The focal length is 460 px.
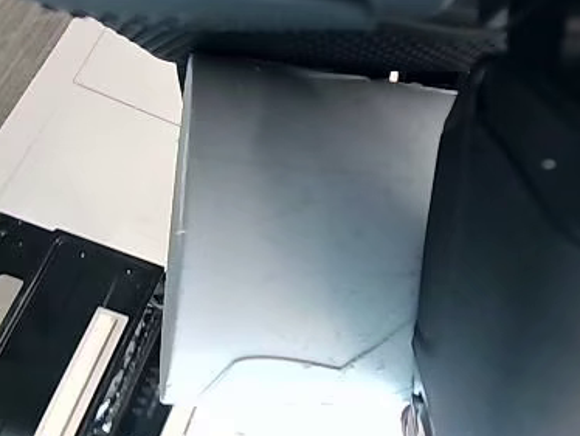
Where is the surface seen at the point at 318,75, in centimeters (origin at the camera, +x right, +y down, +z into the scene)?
(0.5, -2.6, 8.3)

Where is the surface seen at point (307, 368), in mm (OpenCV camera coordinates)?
(3, 26, 82)

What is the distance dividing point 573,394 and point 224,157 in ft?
0.199

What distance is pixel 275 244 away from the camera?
0.264 ft

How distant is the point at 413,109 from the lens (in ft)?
0.272

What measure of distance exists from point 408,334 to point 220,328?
1.28 inches

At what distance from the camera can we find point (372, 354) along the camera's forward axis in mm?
81

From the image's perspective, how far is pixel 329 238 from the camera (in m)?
0.081

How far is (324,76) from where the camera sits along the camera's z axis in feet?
0.270

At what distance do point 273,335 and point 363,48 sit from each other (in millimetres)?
50

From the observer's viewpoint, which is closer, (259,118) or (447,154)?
(447,154)

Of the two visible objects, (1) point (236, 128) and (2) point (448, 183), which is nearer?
(2) point (448, 183)

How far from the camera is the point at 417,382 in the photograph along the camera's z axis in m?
0.079

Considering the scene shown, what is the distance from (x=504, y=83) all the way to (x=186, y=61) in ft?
0.198

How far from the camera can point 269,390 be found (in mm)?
83

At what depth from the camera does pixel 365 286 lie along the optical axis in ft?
0.263

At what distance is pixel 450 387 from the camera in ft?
0.205

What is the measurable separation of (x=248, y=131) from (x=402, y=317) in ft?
0.138

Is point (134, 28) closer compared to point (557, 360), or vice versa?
point (557, 360)

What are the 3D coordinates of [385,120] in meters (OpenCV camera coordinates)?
(0.018, -0.018, 0.082)
